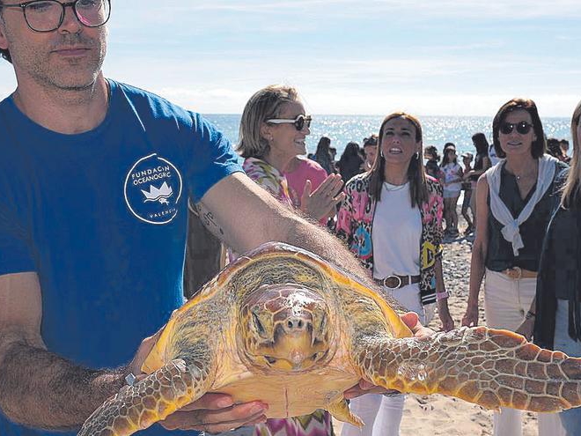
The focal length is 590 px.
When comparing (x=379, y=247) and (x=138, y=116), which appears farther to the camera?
(x=379, y=247)

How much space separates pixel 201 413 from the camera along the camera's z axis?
1.93 meters

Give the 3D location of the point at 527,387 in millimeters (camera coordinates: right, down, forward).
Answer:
(664, 473, 1673)

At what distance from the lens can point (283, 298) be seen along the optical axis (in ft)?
5.94

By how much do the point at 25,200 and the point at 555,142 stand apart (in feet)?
31.3

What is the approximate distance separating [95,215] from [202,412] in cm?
76

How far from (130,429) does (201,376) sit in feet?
0.85

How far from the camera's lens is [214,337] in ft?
6.71

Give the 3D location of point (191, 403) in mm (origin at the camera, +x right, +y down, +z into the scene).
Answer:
(-321, 601, 1915)

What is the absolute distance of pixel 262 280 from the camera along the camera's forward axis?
208 cm

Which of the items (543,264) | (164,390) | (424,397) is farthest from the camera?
(424,397)

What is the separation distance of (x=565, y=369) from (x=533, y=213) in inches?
109

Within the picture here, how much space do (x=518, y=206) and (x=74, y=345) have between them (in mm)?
3303

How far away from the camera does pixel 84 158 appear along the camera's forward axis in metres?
2.07

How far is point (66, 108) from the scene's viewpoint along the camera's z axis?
2091 millimetres

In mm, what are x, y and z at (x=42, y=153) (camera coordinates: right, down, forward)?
(-851, -221, 2025)

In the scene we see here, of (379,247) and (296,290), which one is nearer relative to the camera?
(296,290)

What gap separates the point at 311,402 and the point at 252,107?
240cm

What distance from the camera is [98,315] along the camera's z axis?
2075 millimetres

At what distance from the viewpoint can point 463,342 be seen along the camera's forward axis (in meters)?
1.81

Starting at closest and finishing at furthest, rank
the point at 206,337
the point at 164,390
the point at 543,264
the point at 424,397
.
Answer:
the point at 164,390 → the point at 206,337 → the point at 543,264 → the point at 424,397

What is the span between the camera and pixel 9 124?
2043 mm
